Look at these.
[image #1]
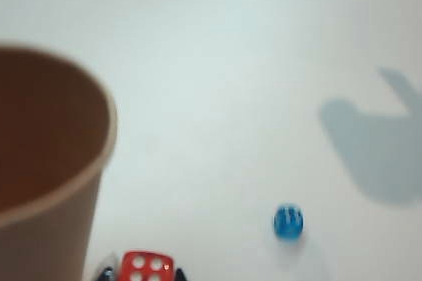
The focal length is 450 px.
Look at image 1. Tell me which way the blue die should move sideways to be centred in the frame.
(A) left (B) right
(A)
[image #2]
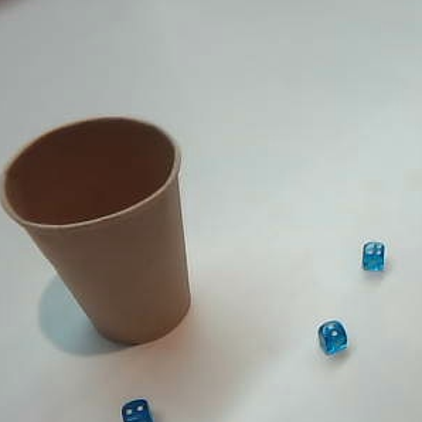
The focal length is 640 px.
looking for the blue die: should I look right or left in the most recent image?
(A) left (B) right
(A)
